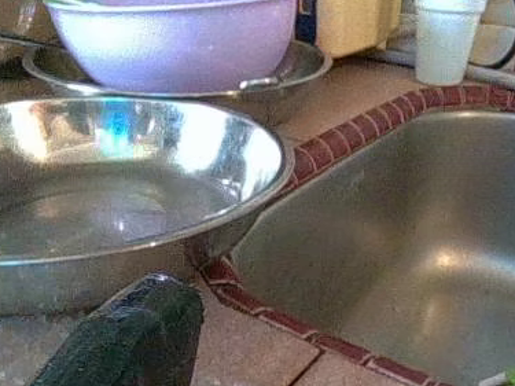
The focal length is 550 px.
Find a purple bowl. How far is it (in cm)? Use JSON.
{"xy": [181, 33], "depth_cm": 27.1}
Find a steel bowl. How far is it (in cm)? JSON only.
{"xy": [47, 203], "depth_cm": 23.3}
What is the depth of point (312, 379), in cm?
15.1
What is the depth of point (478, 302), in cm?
41.8
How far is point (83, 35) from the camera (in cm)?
28.4
